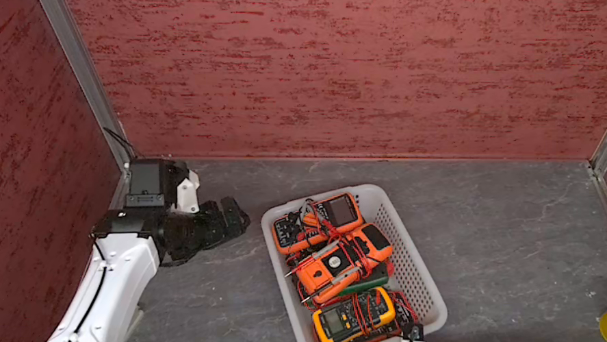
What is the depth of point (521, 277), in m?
1.04
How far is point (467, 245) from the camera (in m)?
1.08
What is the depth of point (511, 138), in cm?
120.9
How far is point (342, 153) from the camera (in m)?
1.25
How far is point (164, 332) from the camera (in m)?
0.94
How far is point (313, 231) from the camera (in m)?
0.95
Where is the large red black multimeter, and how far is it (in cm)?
(388, 312), 87.4 cm
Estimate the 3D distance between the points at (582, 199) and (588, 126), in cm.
17.7
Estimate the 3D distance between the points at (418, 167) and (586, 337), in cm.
52.7
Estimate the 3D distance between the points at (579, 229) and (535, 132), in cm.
25.4
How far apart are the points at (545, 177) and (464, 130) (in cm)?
22.9
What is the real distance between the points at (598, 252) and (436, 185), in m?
0.38
